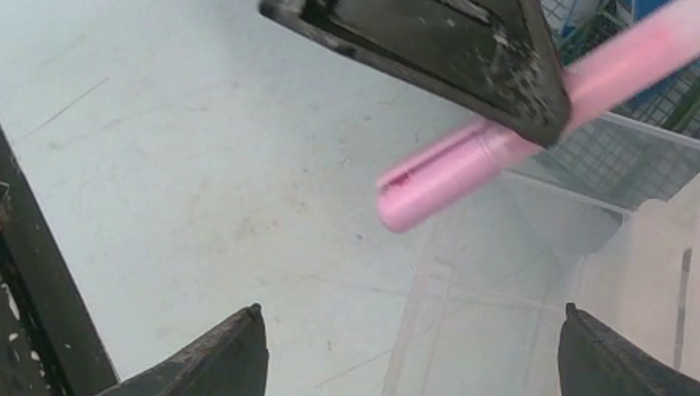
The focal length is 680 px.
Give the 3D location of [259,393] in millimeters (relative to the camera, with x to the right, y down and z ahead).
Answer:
(-19, 41, 142)

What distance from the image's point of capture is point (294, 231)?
449 millimetres

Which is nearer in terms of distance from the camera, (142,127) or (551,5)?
(142,127)

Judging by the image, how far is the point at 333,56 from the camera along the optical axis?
51.7 cm

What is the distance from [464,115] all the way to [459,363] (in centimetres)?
18.5

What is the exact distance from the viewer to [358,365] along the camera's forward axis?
41.1cm

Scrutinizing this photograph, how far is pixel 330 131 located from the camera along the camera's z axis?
487 millimetres

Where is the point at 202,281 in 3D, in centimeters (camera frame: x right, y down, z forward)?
(-9.0, 5.2, 42.9)

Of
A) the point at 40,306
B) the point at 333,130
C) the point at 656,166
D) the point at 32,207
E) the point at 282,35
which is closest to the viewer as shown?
the point at 656,166

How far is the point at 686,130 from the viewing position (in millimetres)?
509

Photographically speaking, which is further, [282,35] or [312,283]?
[282,35]

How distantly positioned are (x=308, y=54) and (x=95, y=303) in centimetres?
23.0

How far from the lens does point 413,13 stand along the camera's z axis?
0.18 m

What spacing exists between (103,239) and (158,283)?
0.05 metres

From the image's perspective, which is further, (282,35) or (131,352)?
(282,35)

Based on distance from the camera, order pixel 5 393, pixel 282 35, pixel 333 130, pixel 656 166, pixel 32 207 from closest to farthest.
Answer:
pixel 656 166 → pixel 5 393 → pixel 32 207 → pixel 333 130 → pixel 282 35

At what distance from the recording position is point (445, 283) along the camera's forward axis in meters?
0.44

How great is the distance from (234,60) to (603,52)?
0.36 meters

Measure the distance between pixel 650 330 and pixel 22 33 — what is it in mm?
454

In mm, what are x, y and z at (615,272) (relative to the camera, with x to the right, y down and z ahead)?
(131, 36, 322)

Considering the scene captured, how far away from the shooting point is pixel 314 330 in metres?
0.42

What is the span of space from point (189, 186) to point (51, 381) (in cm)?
14.3

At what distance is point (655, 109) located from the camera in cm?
51.3
